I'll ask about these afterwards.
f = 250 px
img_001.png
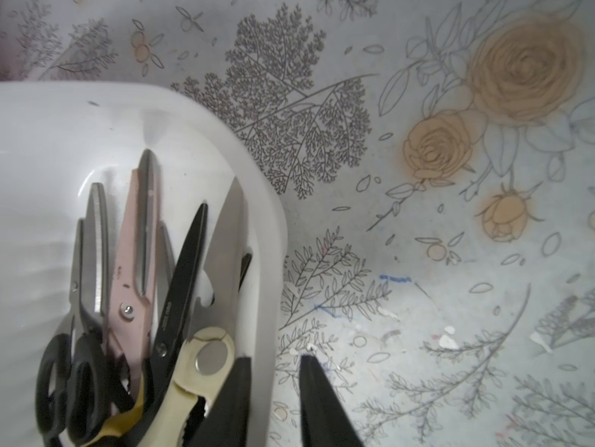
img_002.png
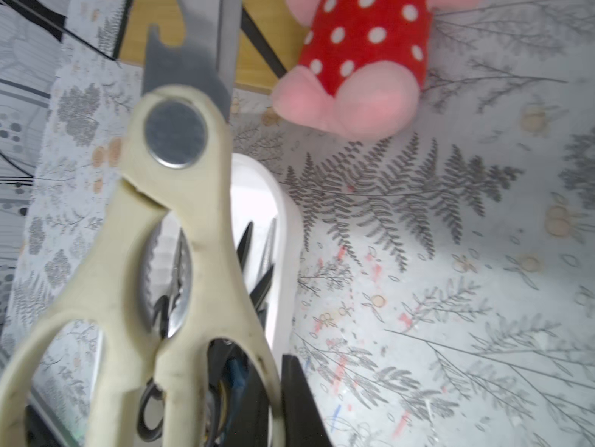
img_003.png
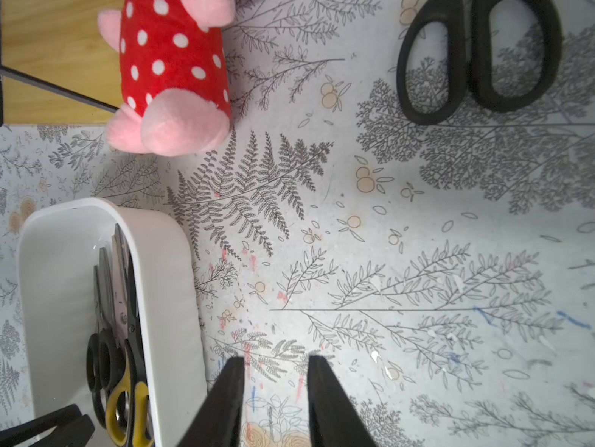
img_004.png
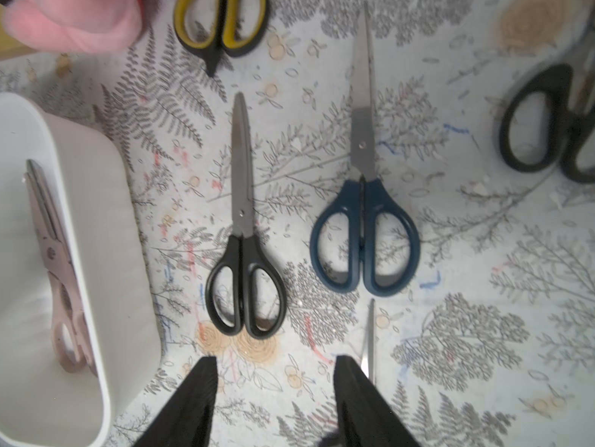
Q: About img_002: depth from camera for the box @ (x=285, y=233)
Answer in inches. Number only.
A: 5.9
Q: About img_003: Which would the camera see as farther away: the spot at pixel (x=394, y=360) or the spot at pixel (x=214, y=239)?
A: spot at pixel (x=214, y=239)
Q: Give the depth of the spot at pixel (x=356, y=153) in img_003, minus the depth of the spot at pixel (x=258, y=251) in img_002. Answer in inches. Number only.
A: -2.1
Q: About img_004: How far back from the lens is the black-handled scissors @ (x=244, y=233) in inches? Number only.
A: 7.5
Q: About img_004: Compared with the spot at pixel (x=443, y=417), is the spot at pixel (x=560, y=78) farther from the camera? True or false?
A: false
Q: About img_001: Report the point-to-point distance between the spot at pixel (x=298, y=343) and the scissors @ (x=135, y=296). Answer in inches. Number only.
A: 3.7
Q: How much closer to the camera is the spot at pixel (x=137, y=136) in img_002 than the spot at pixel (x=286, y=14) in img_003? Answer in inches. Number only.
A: 4.9
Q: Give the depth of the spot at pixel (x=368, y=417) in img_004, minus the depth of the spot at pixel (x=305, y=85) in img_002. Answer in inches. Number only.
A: -3.8
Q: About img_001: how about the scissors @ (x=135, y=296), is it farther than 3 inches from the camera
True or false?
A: true
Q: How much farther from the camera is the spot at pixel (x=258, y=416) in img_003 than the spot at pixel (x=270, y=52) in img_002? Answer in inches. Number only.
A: 1.8
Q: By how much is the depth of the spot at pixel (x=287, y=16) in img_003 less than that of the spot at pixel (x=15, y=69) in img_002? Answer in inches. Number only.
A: 8.4
